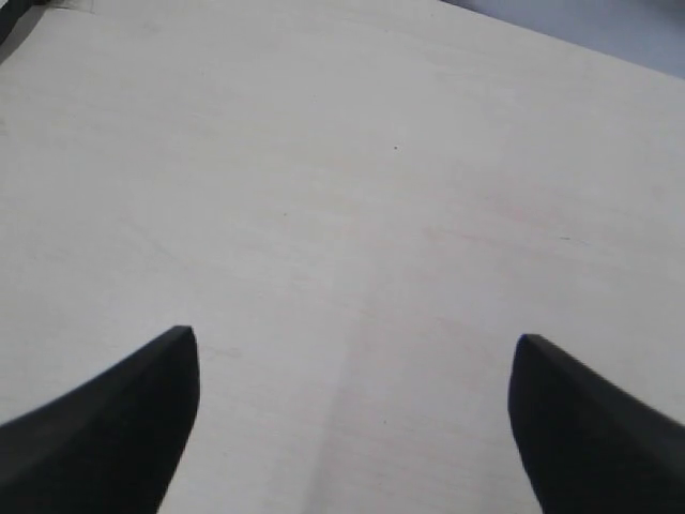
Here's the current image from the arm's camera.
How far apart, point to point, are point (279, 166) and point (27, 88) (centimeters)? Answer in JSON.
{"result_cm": 16.9}

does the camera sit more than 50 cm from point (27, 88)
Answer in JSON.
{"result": false}

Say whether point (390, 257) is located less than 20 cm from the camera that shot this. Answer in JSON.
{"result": false}

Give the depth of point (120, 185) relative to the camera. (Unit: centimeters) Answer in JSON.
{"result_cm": 32.2}

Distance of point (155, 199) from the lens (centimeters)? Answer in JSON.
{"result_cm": 32.1}

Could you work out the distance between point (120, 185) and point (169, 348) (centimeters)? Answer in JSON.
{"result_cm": 24.7}

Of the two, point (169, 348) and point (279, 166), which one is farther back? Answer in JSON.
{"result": "point (279, 166)"}

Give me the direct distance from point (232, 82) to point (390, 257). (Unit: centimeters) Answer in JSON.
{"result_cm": 16.3}

